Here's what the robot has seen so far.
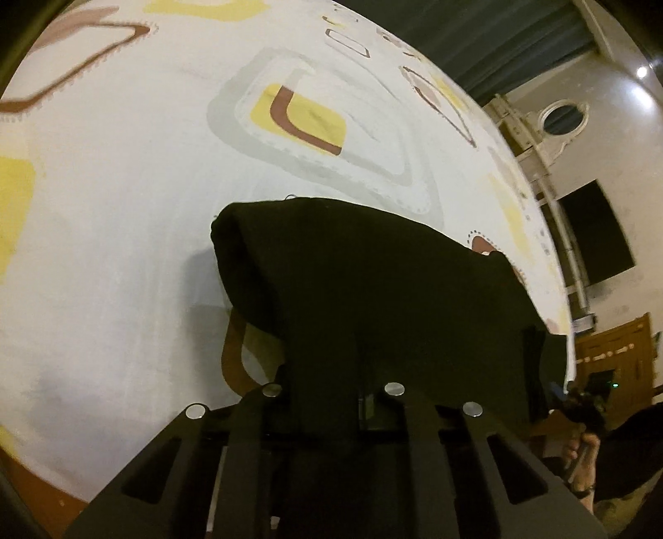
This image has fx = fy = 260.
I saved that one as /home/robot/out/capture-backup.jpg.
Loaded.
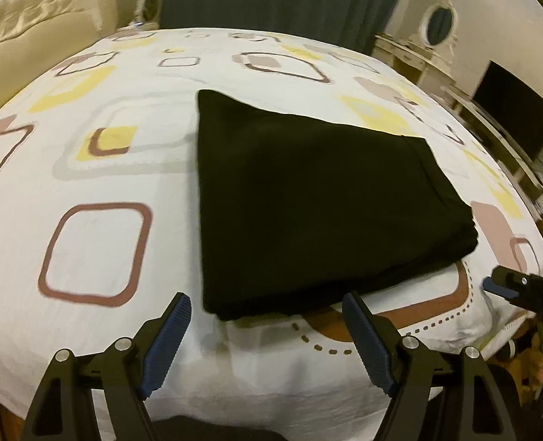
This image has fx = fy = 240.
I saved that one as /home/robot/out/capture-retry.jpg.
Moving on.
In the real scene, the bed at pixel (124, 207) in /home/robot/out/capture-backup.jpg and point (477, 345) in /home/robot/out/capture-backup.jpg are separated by 26.4 centimeters, point to point.
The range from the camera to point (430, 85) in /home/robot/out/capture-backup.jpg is 54.3 centimeters.
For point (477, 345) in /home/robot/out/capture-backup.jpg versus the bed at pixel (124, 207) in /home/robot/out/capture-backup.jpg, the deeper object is point (477, 345) in /home/robot/out/capture-backup.jpg.
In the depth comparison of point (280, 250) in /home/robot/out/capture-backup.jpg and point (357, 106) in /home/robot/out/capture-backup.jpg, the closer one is point (280, 250) in /home/robot/out/capture-backup.jpg.
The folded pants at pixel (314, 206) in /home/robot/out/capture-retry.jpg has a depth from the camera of 16.2 centimeters.
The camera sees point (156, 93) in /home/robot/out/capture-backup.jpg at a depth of 11.8 centimeters.
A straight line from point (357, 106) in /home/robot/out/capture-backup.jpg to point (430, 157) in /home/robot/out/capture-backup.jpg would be 11.9 centimeters long.
